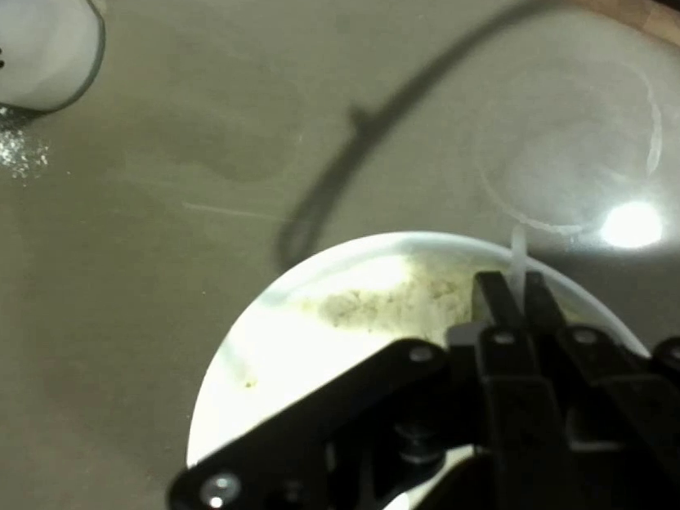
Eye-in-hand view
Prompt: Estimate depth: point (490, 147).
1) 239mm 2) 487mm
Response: 1

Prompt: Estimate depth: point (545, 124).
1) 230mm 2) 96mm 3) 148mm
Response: 1

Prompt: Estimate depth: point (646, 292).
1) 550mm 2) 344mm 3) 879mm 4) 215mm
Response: 4

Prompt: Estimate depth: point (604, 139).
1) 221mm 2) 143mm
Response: 1

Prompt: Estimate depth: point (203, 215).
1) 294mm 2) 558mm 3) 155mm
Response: 1

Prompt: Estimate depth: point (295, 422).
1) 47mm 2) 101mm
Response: 2

